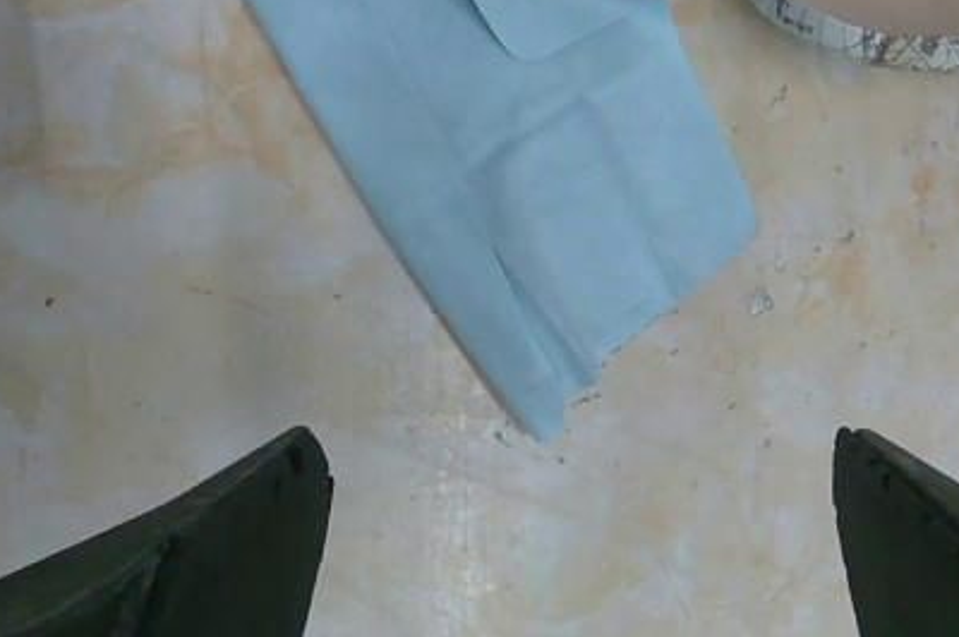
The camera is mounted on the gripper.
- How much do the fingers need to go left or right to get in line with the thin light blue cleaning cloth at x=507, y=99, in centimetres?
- left by 2 centimetres
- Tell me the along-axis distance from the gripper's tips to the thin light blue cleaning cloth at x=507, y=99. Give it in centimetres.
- 13 centimetres
